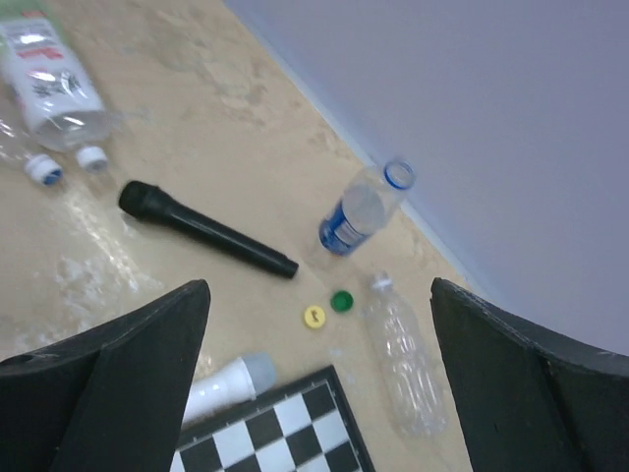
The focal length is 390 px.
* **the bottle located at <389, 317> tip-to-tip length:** 22.2 cm
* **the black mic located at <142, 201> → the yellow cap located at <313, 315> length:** 25.1 cm
